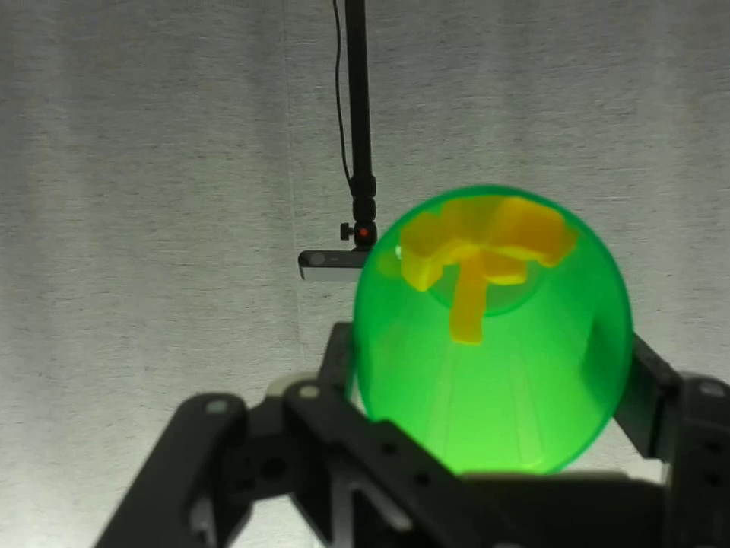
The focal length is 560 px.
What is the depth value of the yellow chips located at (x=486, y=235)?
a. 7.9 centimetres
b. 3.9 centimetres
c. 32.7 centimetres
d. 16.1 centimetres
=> d
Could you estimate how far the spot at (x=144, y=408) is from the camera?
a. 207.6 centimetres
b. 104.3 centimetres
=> b
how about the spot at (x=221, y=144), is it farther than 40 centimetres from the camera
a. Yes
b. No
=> a
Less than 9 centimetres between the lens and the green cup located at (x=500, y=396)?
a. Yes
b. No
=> b
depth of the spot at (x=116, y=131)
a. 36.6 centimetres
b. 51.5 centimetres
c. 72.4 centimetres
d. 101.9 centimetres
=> d
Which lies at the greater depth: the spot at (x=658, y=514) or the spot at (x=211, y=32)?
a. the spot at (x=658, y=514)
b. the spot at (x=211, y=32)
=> b
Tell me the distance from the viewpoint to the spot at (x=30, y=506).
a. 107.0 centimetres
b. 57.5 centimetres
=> a
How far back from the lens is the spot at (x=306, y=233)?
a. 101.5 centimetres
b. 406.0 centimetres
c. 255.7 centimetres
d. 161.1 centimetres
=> a
